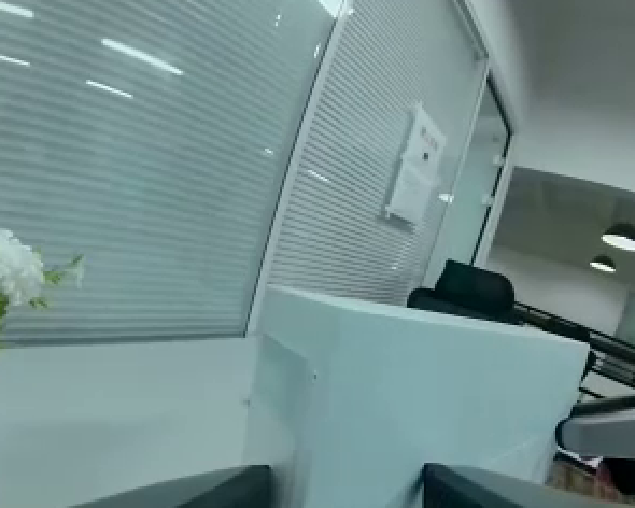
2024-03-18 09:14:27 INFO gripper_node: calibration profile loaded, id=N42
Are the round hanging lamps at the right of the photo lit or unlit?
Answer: Lit
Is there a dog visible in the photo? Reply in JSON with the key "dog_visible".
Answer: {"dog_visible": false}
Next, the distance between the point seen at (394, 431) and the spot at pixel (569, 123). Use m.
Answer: ~3.37 m
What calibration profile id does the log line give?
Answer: N42
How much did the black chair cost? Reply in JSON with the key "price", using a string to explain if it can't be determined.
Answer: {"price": "cannot tell from the photo"}
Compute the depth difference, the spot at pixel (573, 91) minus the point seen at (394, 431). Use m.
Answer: ~2.30 m
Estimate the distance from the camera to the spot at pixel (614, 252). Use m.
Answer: ~4.71 m
